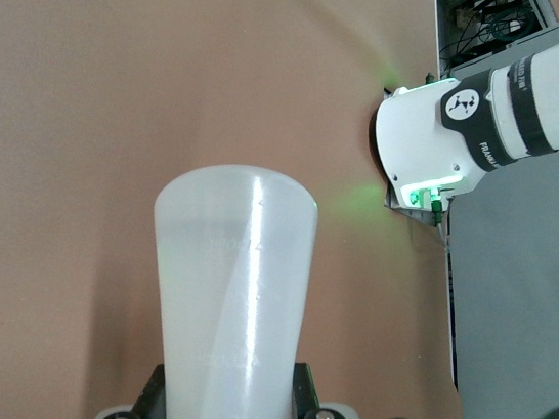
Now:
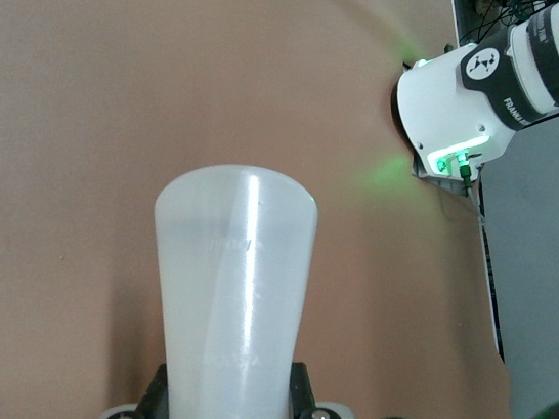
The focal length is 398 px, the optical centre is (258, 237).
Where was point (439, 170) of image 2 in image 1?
[411, 202]
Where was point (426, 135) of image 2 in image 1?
[401, 168]
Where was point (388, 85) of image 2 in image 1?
[368, 111]
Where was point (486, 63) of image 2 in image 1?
[466, 104]
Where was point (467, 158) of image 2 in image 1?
[439, 192]
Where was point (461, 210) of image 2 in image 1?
[429, 241]
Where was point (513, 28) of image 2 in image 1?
[494, 71]
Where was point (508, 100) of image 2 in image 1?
[484, 144]
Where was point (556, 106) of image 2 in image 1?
[528, 153]
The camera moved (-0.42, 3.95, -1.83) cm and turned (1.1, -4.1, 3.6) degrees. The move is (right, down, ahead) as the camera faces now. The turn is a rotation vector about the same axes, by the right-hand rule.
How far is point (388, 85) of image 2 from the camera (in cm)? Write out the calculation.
In image 1: (368, 111)
Lens distortion: small
Without the rotation = (368, 111) rotated by (-1.1, 4.1, -3.6) degrees = (390, 109)
Parallax in y = 109 - 85 = 24 px
Pixels from centre = 109 - 237 = -128 px
Depth = (focal length * move down - pixels from centre * move ahead) / parallax = (398 * 3.95 - (-128) * (-1.83)) / 24 = (1572.1 - 234.24) / 24 = 1337.86 / 24 = 55.7 cm
